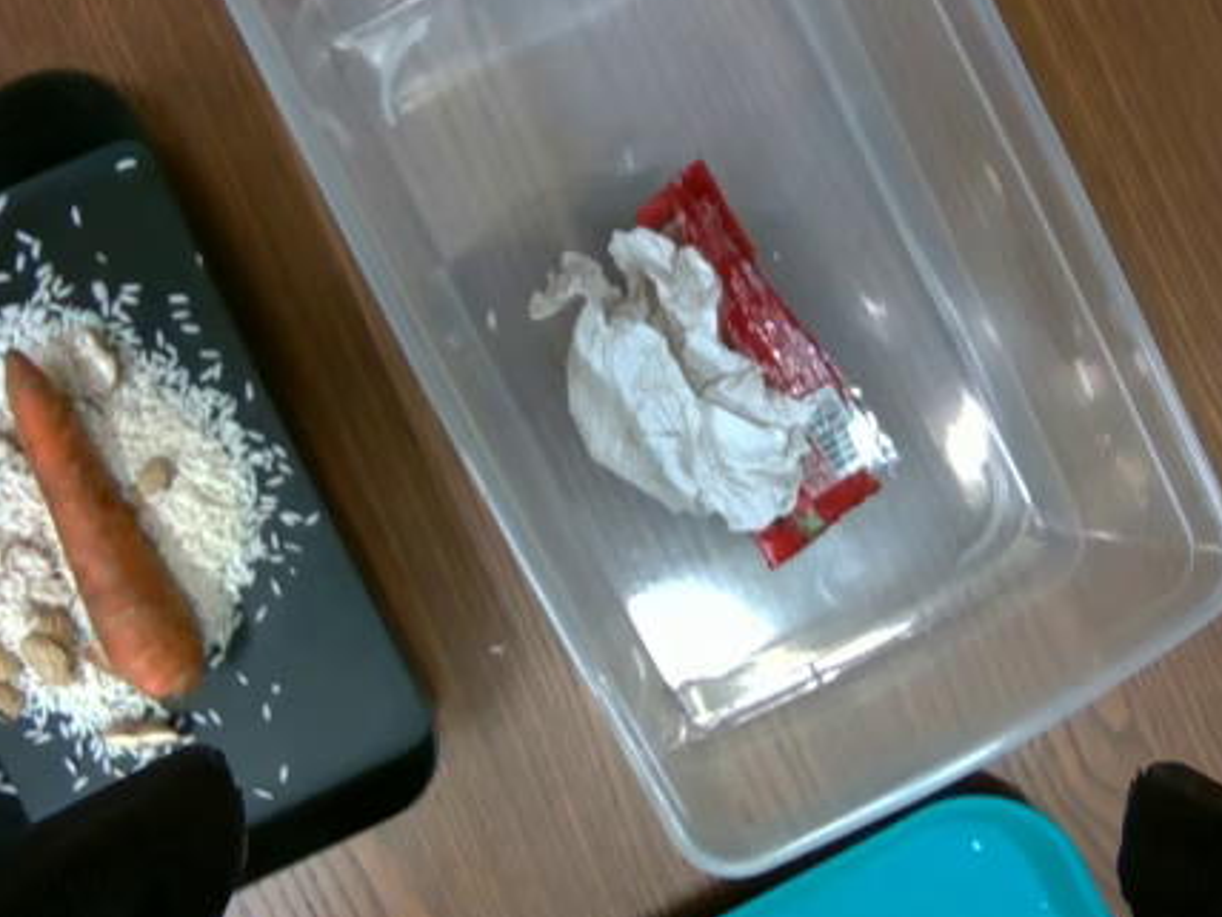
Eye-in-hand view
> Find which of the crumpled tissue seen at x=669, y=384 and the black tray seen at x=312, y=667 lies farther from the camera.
the black tray
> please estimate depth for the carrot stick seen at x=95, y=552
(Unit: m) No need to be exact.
0.31 m
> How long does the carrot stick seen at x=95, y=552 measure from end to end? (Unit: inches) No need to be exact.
5 in
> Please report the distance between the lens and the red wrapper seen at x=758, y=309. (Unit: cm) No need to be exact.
29 cm
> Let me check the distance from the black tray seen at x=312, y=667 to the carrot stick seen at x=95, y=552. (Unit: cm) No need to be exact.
8 cm
